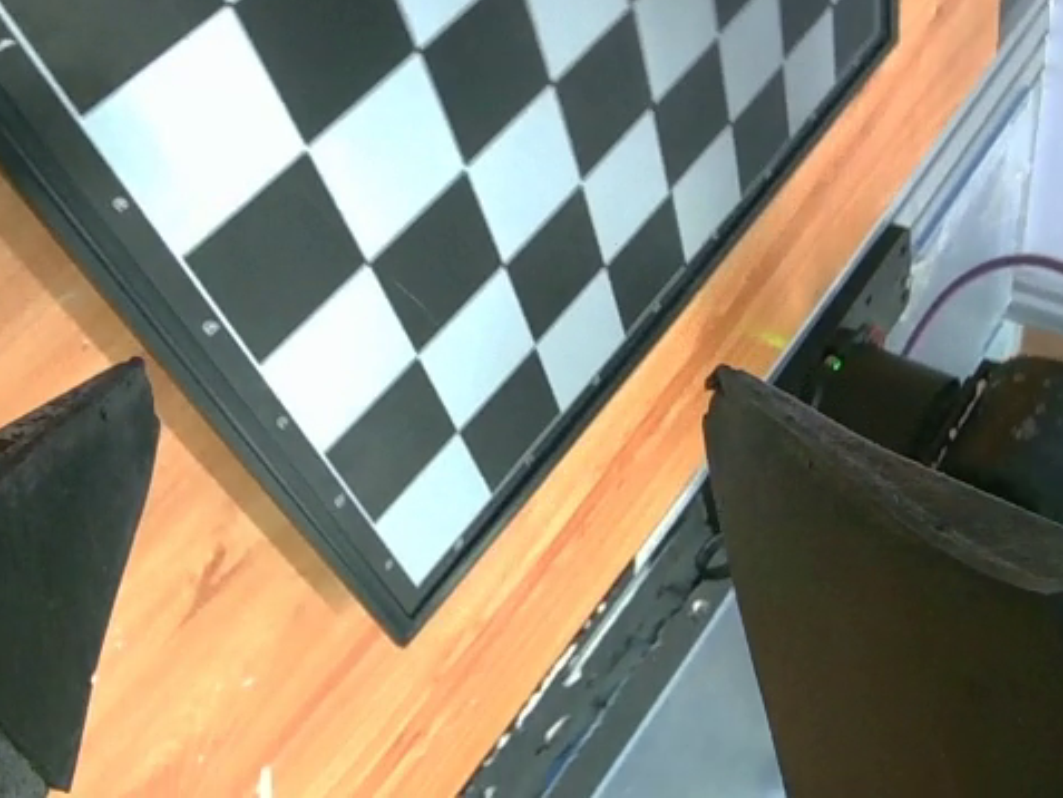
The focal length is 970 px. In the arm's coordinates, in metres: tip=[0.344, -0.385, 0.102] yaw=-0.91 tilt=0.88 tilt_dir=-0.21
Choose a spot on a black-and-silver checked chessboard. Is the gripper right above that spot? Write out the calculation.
Black-and-silver checked chessboard: pixel (391, 12)
Spot straight below the gripper: (204, 267)
Gap right in the picture ≈ 0.048 m
Gap up in the picture ≈ 0.047 m
Picture right, in the arm's axes = (cos(yaw), sin(yaw)) = (cos(-0.91), sin(-0.91)) = (0.614, -0.790)
Picture up, in the arm's axes = (-sin(yaw), cos(yaw)) = (0.790, 0.614)
Move = gap right × picture right + gap up × picture up = 0.048 × (0.614, -0.790) + 0.047 × (0.790, 0.614) = (0.067, -0.009) m
Target = tip + move = (0.344, -0.385) + (0.067, -0.009) = (0.411, -0.394) m
Distance to move = √(0.067² + (-0.009)²) = 0.068 m
Lined up (within 0.02 m)? 0.068 ≥ 0.02, so no
